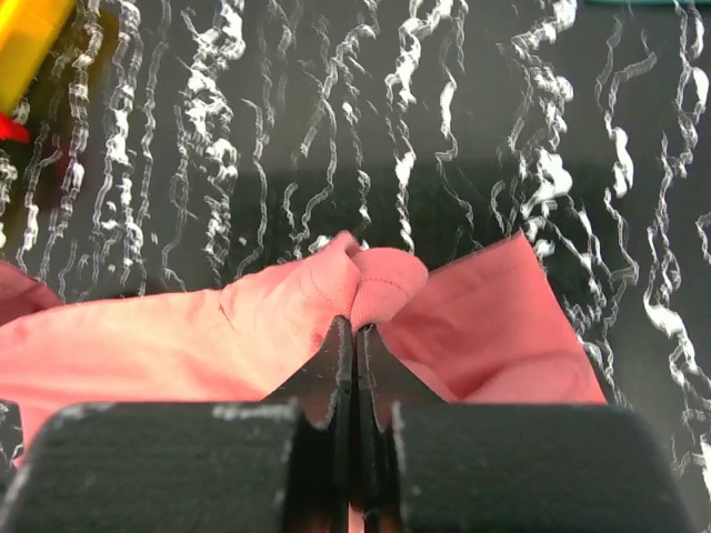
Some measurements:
Input: What's the depth to the spot at <19, 375>? A rough figure will do. Answer in a sentence.
Output: I'd estimate 331 mm.
Input: For the log: distance between the spot at <141, 281> and the spot at <19, 375>? A rough figure will do. Tell me briefly.
Output: About 140 mm, straight-line.
Input: the depth at the spot at <424, 237>? A rough figure will do. Tell me briefly.
Output: 381 mm or so.
Input: camera to the spot at <596, 243> distance pls
A rough figure will do. Answer in a sentence.
Output: It's 346 mm away.
Input: I need to know which is nearer the camera, the spot at <661, 305> or the spot at <141, 281>. Answer in a sentence.
Output: It's the spot at <661, 305>.
Input: Guess how far the spot at <56, 27> is from the lens. A rough figure will do. Tell me briefly.
Output: Depth: 514 mm.
Input: Find the distance between the spot at <140, 103> and the camera. A rough figure will do. Answer in a sentence.
Output: It's roughly 476 mm from the lens.
